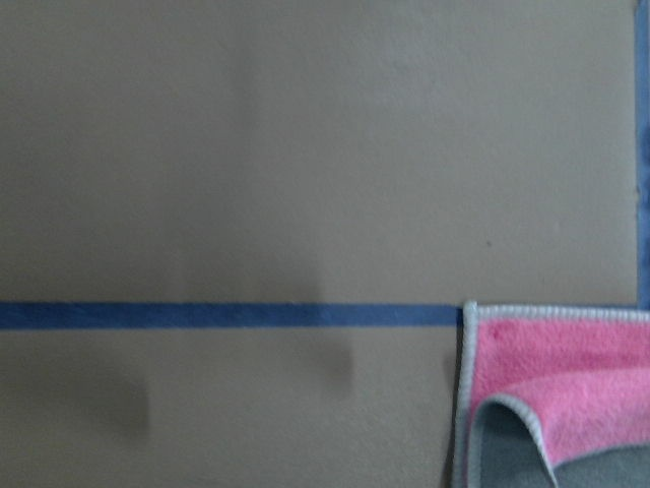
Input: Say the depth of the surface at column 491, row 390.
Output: 0.215 metres.
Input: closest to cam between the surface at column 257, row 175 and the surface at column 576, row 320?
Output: The surface at column 257, row 175.
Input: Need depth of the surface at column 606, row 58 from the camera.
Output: 0.242 metres.
